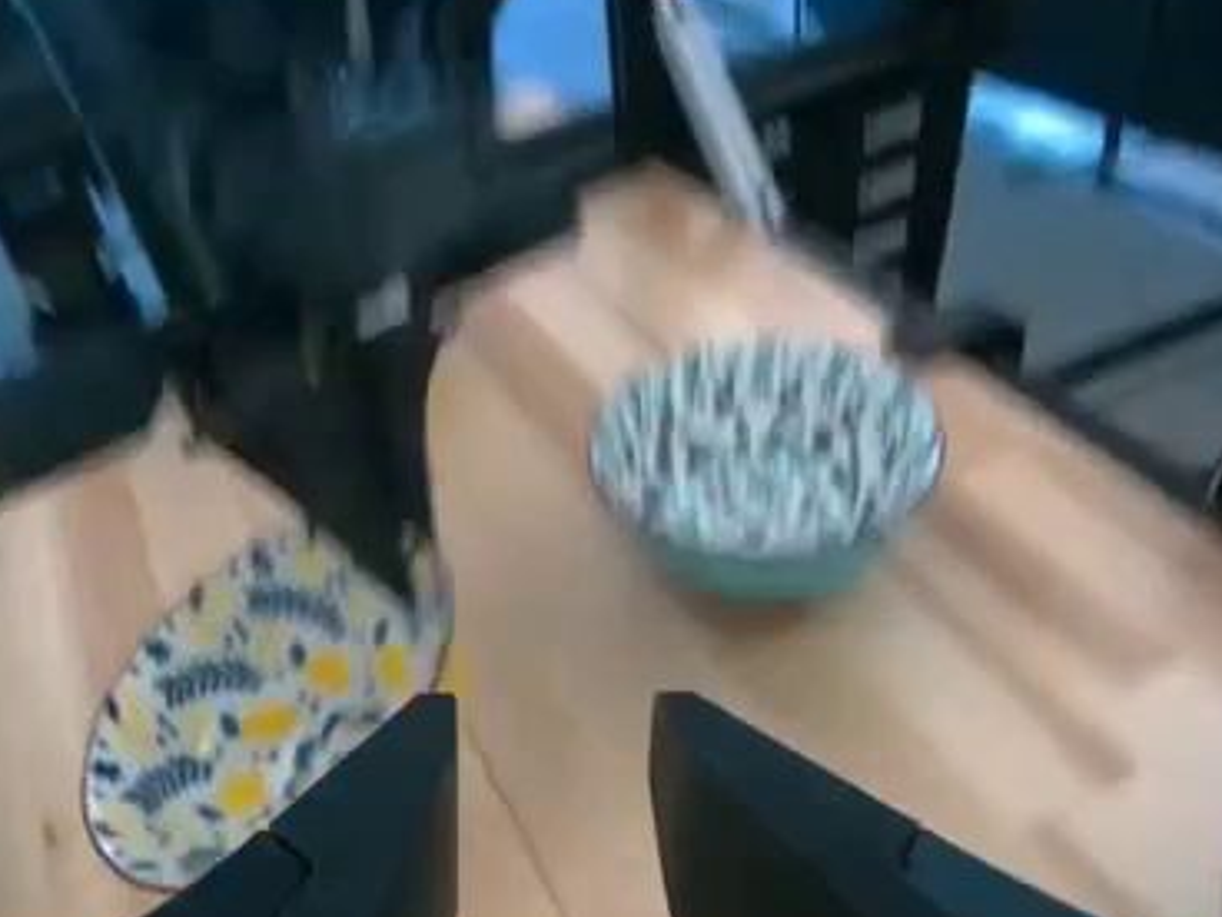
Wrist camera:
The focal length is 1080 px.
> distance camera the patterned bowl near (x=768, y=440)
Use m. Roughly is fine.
0.43
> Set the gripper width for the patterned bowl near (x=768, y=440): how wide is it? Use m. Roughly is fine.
0.12
